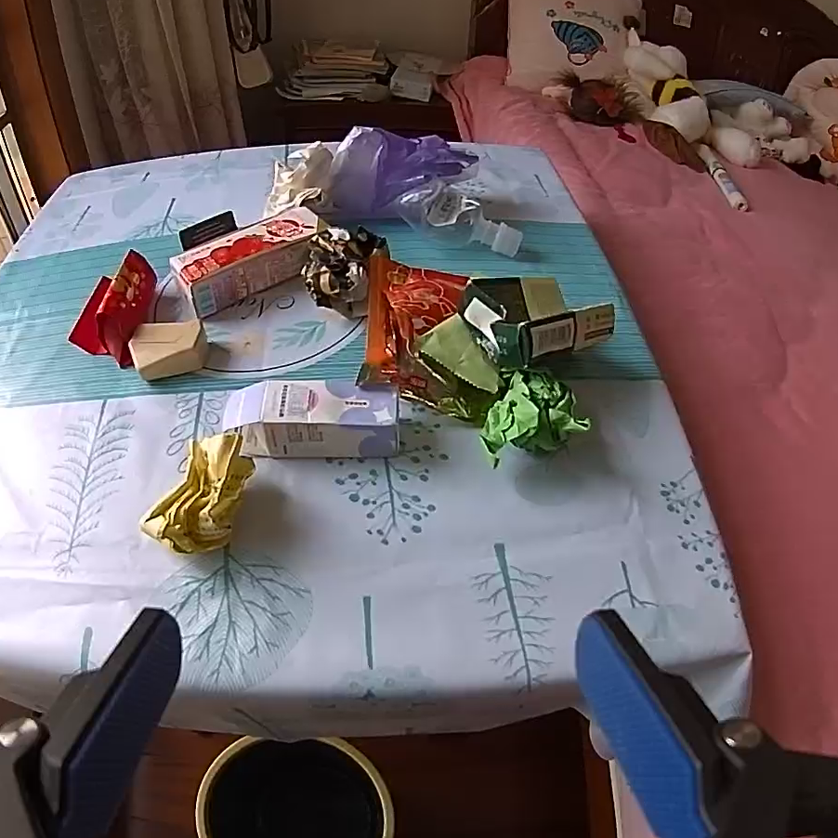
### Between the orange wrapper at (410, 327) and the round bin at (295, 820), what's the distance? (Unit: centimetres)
71.9

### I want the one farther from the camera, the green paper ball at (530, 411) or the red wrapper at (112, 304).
red wrapper

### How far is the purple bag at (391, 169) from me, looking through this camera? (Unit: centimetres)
47.4

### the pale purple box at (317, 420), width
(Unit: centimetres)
5.0

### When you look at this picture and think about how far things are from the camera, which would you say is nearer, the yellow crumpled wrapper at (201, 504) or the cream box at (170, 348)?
yellow crumpled wrapper

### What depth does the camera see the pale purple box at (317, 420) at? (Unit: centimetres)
34.2

